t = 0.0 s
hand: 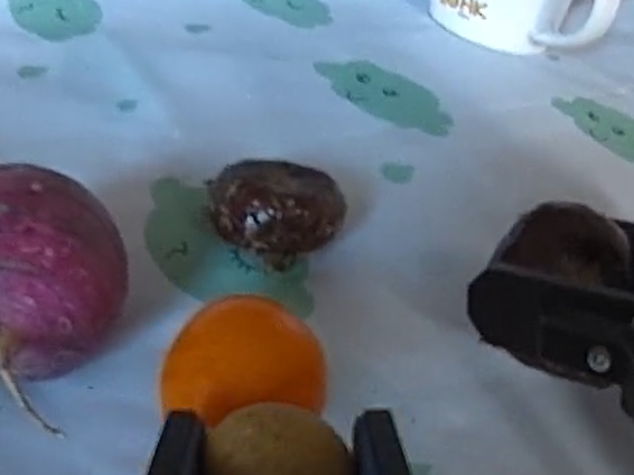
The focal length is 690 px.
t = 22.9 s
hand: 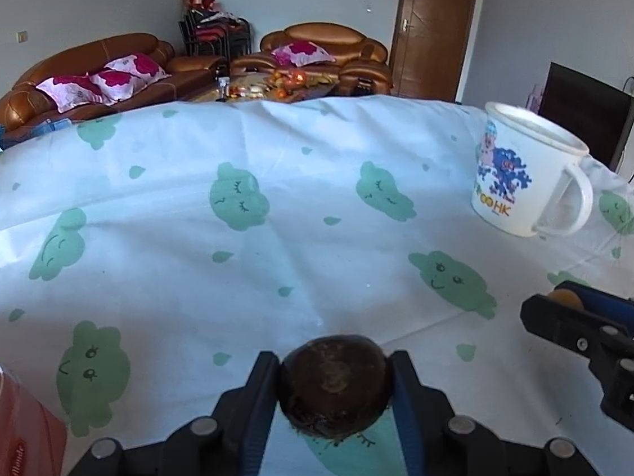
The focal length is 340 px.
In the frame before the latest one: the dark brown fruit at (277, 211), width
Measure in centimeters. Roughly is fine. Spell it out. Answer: four centimetres
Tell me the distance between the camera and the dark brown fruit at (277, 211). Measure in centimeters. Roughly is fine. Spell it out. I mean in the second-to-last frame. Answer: nineteen centimetres
